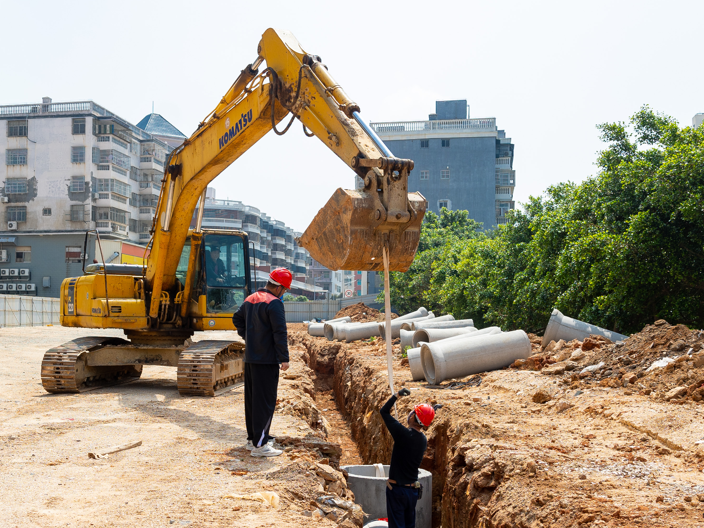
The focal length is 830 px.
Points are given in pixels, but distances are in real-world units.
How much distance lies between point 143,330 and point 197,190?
108 inches

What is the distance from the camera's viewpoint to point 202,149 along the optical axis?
12603 mm

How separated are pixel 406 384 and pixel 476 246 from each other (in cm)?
1764

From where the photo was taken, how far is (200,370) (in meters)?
12.3

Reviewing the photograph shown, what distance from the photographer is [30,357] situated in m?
23.7

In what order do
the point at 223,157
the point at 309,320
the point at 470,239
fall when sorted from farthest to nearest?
the point at 309,320 → the point at 470,239 → the point at 223,157

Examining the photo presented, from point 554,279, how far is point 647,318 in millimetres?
2572

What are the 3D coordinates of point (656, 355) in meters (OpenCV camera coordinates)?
(4.62, 1.43, 13.39)

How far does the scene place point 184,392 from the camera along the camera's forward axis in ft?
41.1

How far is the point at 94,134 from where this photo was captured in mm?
69603

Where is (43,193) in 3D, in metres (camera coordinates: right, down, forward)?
(-26.34, -6.05, 68.89)

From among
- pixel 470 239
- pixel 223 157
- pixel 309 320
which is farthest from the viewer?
pixel 309 320

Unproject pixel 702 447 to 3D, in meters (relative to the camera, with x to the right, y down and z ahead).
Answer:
(3.56, 1.91, 8.95)

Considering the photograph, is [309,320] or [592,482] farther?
[309,320]

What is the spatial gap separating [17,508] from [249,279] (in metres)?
8.47

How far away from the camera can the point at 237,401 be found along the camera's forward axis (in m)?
12.3

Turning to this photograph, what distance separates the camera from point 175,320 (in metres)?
13.8

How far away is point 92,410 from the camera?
11.4 meters

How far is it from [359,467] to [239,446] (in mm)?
1562

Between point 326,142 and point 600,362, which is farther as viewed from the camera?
point 600,362

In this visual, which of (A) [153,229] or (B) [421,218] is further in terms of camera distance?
(A) [153,229]

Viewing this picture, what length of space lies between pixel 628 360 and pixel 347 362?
31.2 feet

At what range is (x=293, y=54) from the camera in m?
11.0
